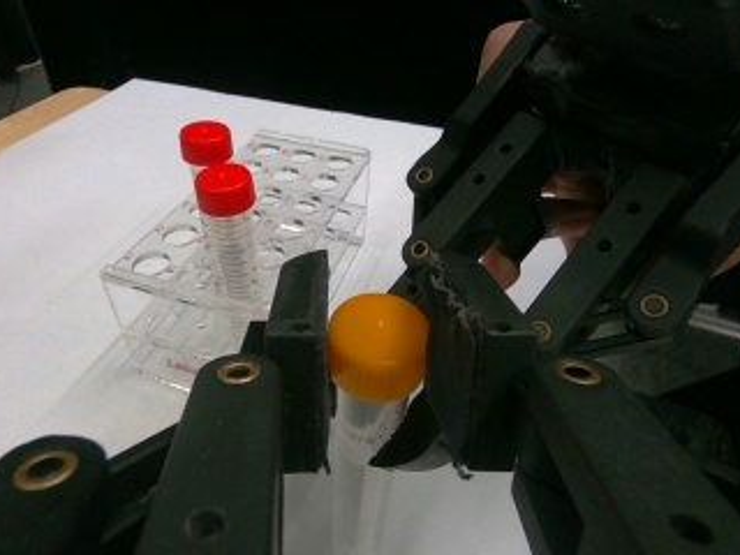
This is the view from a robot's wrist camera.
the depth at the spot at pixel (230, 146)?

Around 0.20 m.

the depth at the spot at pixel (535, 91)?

Around 0.14 m.

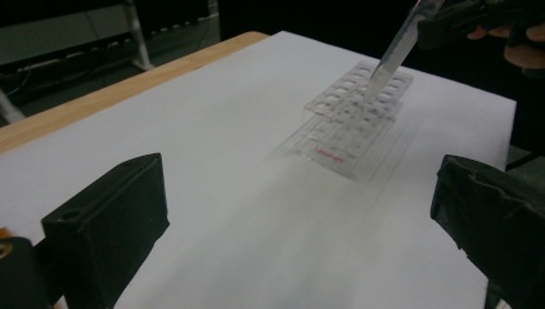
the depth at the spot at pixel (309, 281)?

Around 0.24 m.

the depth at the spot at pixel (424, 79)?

Around 0.53 m.

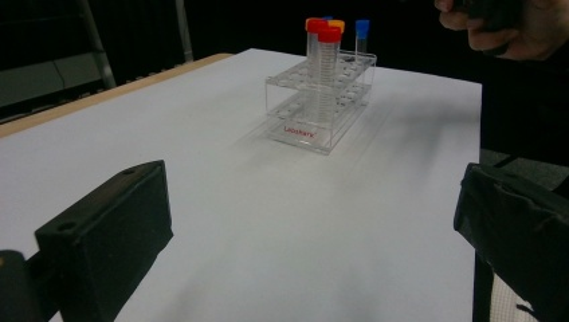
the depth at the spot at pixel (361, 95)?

Around 0.42 m.

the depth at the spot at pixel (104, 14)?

Around 1.95 m.

